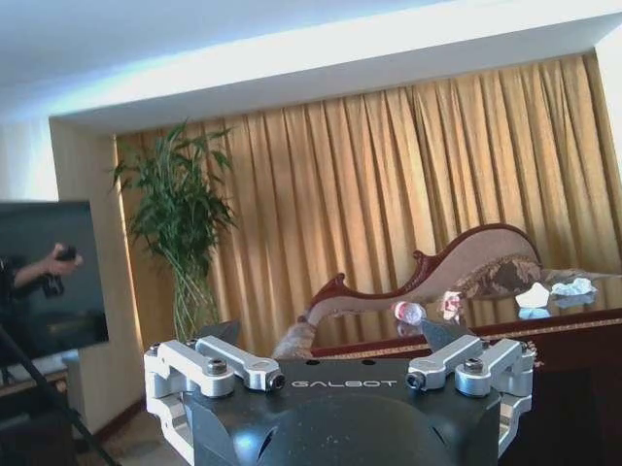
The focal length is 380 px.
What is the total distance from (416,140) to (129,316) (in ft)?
9.293

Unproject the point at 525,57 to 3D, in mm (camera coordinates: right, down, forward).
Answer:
(1612, -1370, 2873)

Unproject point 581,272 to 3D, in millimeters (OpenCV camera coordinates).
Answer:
(1522, 193, 2145)

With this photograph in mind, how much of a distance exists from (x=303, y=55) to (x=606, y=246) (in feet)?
9.289

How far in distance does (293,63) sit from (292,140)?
864 millimetres

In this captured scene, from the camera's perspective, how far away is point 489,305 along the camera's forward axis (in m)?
1.278

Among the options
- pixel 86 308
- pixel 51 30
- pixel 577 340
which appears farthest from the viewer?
pixel 86 308

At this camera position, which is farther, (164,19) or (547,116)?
(547,116)

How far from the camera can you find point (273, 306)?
328.7 centimetres

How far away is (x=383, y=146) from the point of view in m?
3.243

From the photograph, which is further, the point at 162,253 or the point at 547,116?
the point at 547,116

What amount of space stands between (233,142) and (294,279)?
1303 mm

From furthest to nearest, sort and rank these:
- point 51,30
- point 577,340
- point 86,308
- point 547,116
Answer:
point 547,116 > point 86,308 > point 51,30 > point 577,340

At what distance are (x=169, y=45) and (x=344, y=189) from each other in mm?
1666

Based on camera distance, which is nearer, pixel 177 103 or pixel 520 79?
pixel 177 103

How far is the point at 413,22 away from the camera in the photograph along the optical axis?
2433 millimetres

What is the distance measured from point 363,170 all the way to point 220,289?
1600 mm

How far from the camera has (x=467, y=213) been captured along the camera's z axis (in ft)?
10.554

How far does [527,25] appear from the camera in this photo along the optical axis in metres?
2.390

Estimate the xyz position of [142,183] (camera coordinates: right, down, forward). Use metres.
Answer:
(-1.112, -0.362, 2.492)

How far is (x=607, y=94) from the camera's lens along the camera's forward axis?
272.0 cm

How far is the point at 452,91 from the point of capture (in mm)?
3251

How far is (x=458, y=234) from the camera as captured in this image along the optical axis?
316.9 cm
